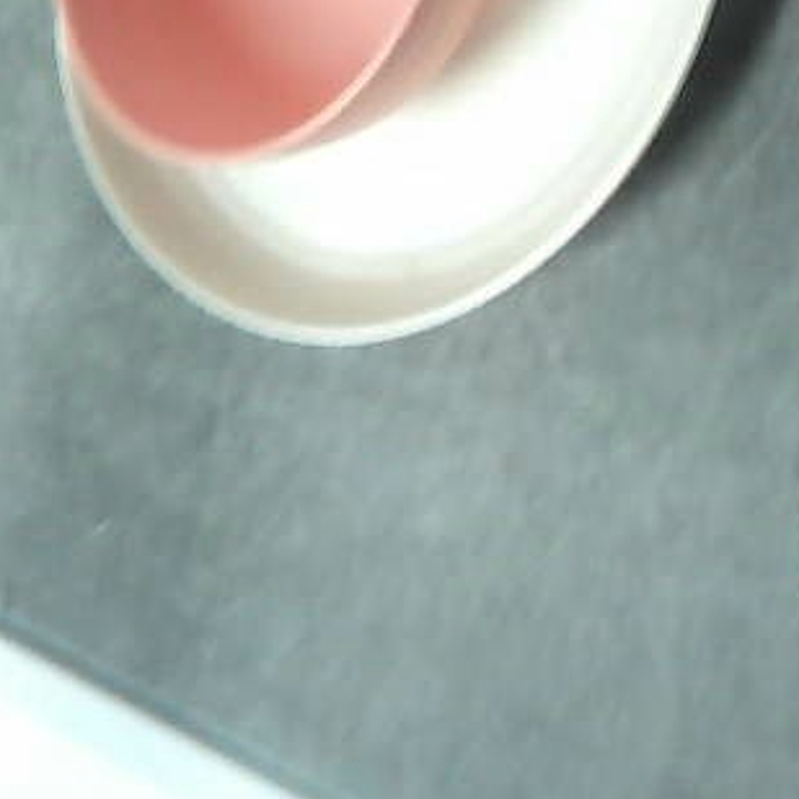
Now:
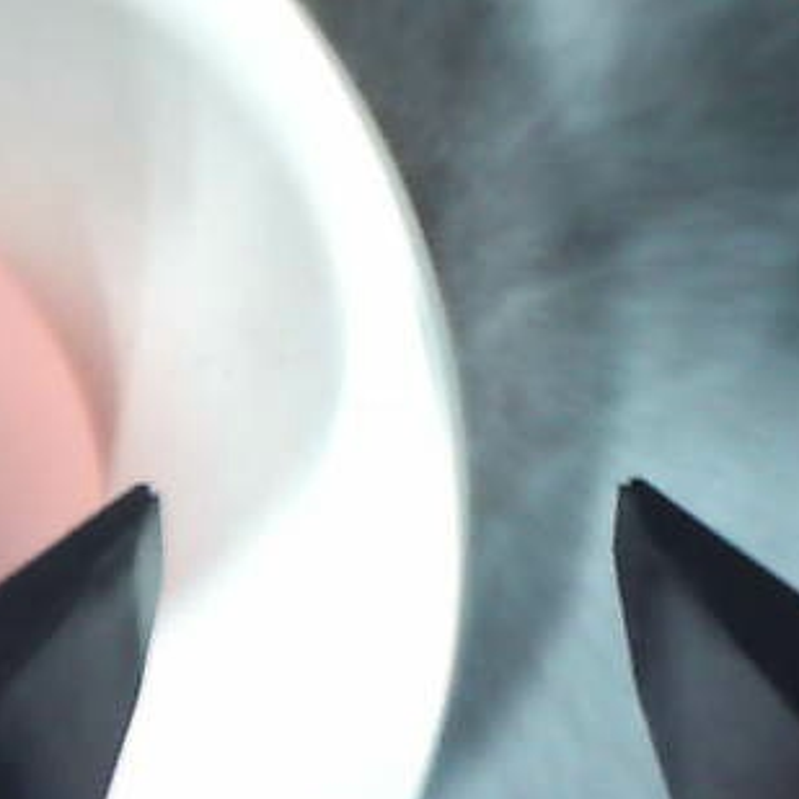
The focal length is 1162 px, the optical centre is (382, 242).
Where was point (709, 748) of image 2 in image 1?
on the gripper
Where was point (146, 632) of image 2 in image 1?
on the gripper
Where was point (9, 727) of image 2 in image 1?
on the gripper
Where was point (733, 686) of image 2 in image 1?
on the gripper
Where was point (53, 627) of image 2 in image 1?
on the gripper
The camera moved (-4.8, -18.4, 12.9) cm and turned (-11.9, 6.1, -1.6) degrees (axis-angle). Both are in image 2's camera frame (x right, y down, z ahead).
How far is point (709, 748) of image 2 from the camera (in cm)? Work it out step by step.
In image 1: it moves with the camera, so can't triangulate
Estimated depth ≈ 9.5 cm
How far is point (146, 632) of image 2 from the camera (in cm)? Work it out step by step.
In image 1: it moves with the camera, so can't triangulate
Estimated depth ≈ 11.5 cm
